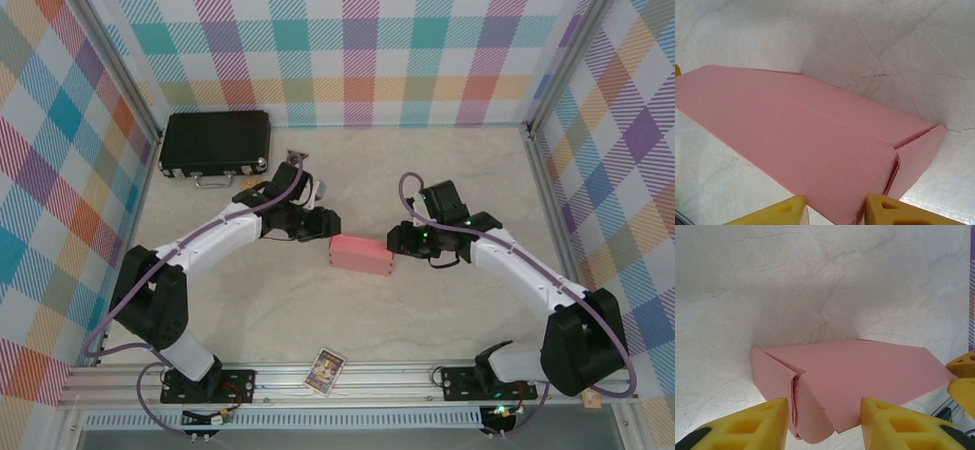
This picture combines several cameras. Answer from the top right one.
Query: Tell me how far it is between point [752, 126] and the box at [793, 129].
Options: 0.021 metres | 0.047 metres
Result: 0.021 metres
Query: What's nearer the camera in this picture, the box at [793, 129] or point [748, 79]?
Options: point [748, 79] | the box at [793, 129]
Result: the box at [793, 129]
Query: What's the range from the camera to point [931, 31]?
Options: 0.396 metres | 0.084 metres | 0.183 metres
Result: 0.183 metres
